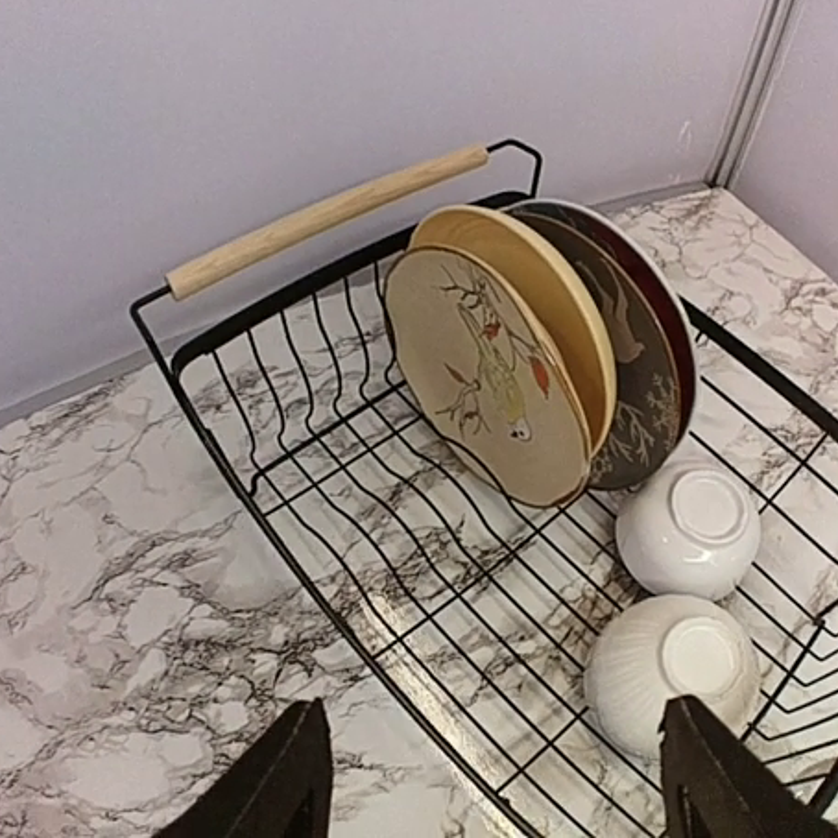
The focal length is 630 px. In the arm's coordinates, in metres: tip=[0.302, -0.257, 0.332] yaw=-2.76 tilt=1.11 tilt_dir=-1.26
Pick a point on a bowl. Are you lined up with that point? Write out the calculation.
Bowl: at (672, 645)
Spot straight below the gripper: (435, 810)
Error right in the picture ≈ 0.135 m
Error up in the picture ≈ 0.088 m
Picture right, in the arm's axes = (cos(yaw), sin(yaw)) = (cos(-2.76), sin(-2.76)) = (-0.928, -0.372)
Picture up, in the arm's axes = (-sin(yaw), cos(yaw)) = (0.372, -0.928)
Move = error right × picture right + error up × picture up = 0.135 × (-0.928, -0.372) + 0.088 × (0.372, -0.928) = (-0.093, -0.132) m
Goal = tip + move = (0.302, -0.257) + (-0.093, -0.132) = (0.209, -0.389) m
Length of the move = √((-0.093)² + (-0.132)²) = 0.161 m
Lined up (within 0.02 m)? 0.161 ≥ 0.02, so no
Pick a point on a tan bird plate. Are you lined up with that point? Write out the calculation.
Tan bird plate: at (484, 371)
Spot straight below the gripper: (435, 810)
Error right in the picture ≈ 0.021 m
Error up in the picture ≈ 0.269 m
Picture right, in the arm's axes = (cos(yaw), sin(yaw)) = (cos(-2.76), sin(-2.76)) = (-0.928, -0.372)
Picture up, in the arm's axes = (-sin(yaw), cos(yaw)) = (0.372, -0.928)
Move = error right × picture right + error up × picture up = 0.021 × (-0.928, -0.372) + 0.269 × (0.372, -0.928) = (0.081, -0.257) m
Goal = tip + move = (0.302, -0.257) + (0.081, -0.257) = (0.383, -0.514) m
Length of the move = √(0.081² + (-0.257)²) = 0.269 m
Lined up (within 0.02 m)? 0.269 ≥ 0.02, so no
